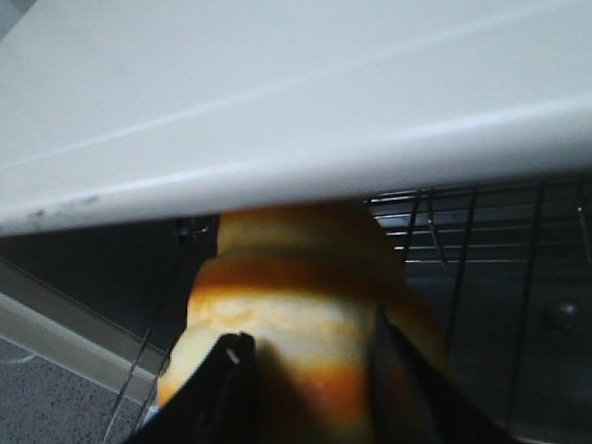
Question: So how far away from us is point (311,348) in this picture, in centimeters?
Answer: about 10.7 cm

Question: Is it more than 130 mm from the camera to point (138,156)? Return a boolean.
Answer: false

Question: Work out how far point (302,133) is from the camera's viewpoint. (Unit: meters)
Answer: about 0.062 m

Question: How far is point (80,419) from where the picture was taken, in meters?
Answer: about 0.397 m

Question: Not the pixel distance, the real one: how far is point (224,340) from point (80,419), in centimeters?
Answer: about 34.5 cm

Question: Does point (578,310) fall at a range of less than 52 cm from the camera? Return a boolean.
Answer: true

